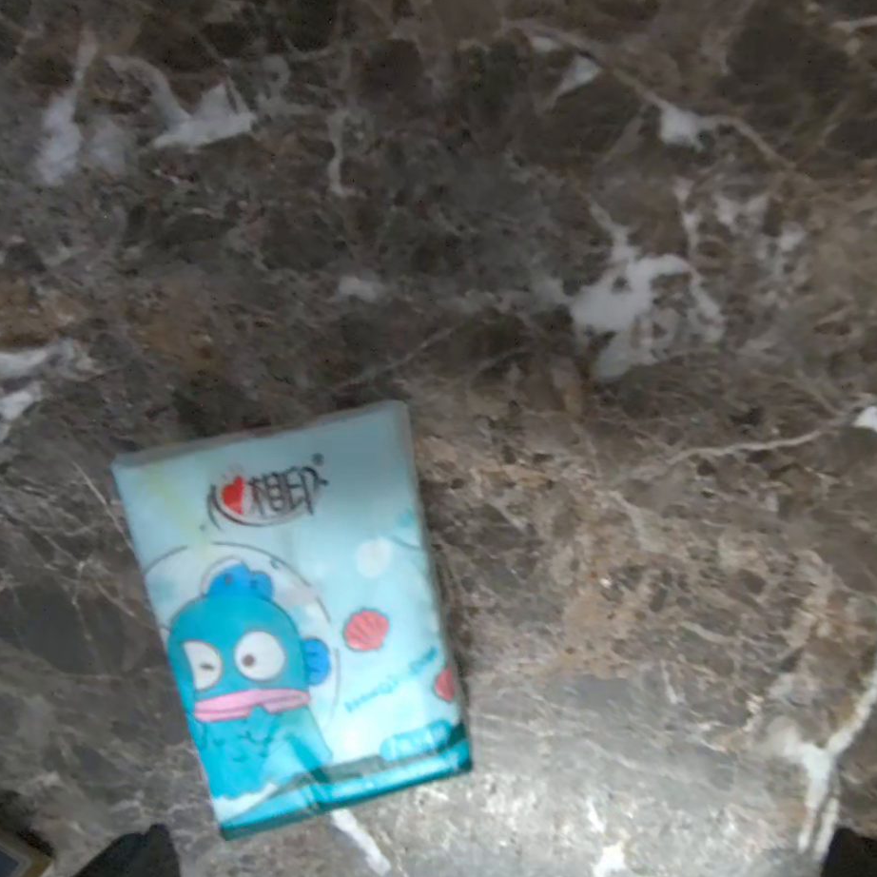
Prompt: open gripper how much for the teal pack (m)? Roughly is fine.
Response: 0.05 m.

